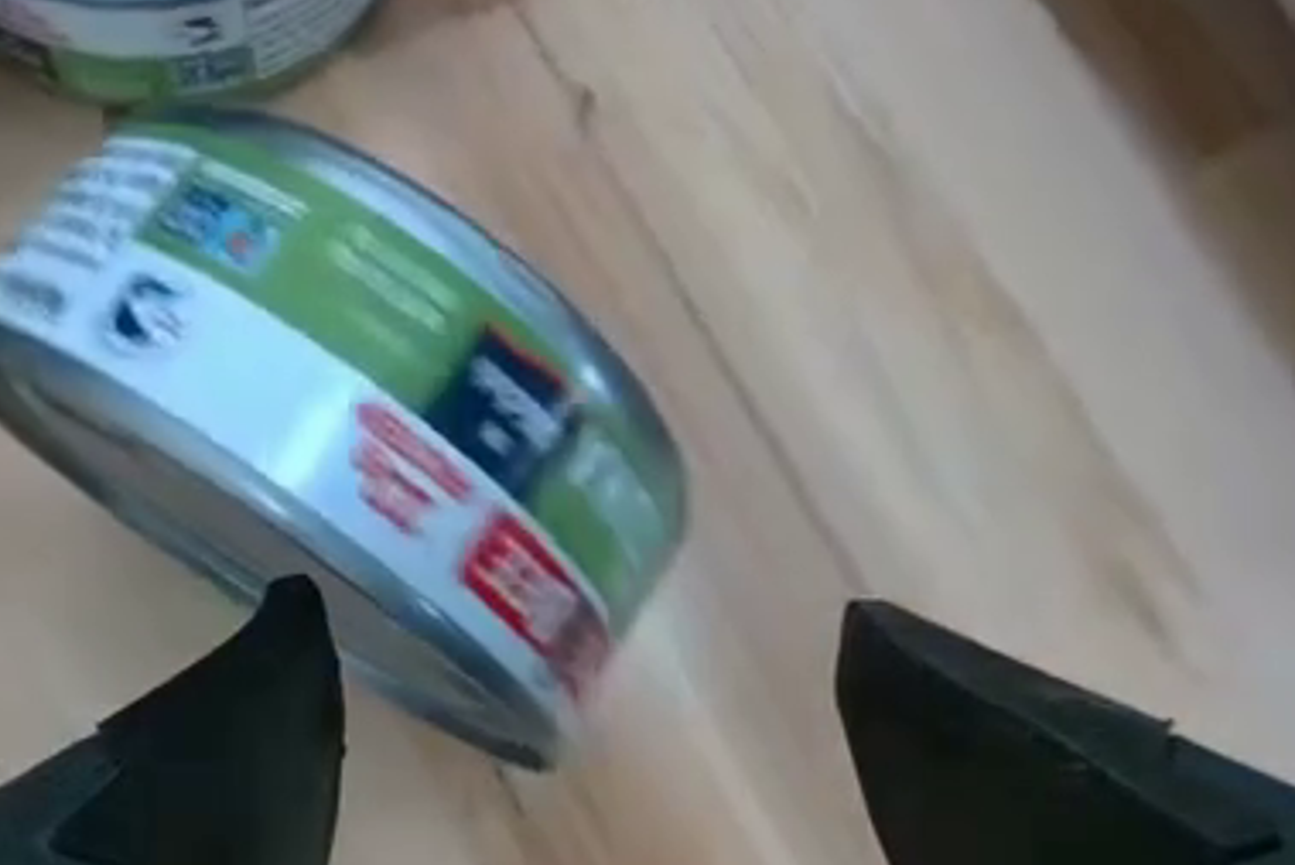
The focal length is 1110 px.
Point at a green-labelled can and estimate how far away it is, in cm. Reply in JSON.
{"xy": [316, 429], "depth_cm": 9.2}
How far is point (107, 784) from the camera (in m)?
0.07
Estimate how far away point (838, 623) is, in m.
0.18
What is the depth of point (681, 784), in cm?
17.1
